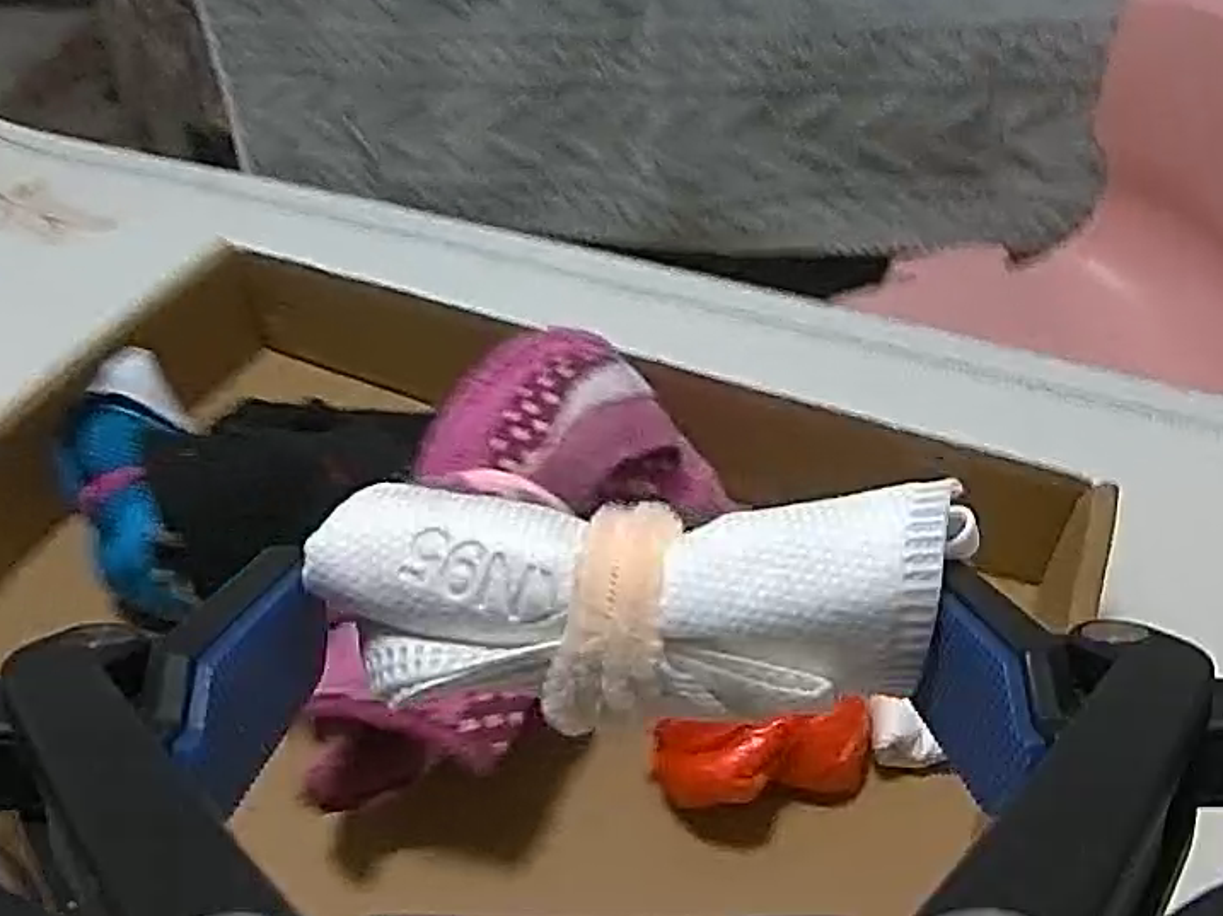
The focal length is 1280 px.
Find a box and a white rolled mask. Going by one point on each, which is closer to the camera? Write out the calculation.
Box: at (1087, 538), depth ≈ 31.5 cm
White rolled mask: at (754, 572), depth ≈ 12.4 cm
Compare the depths: 12.4 < 31.5
Answer: white rolled mask
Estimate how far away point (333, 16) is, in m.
1.277
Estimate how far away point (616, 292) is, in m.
0.506
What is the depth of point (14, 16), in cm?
221.7
